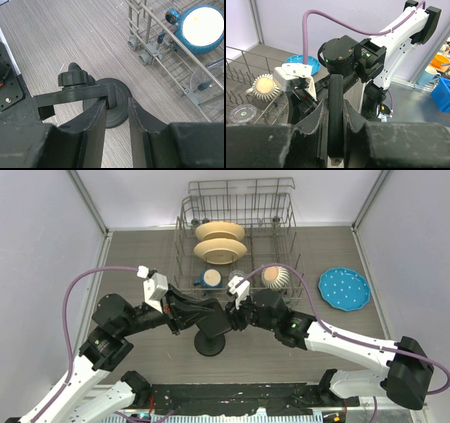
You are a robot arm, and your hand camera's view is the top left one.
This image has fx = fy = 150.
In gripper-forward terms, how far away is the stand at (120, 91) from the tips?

Roughly 105 millimetres.

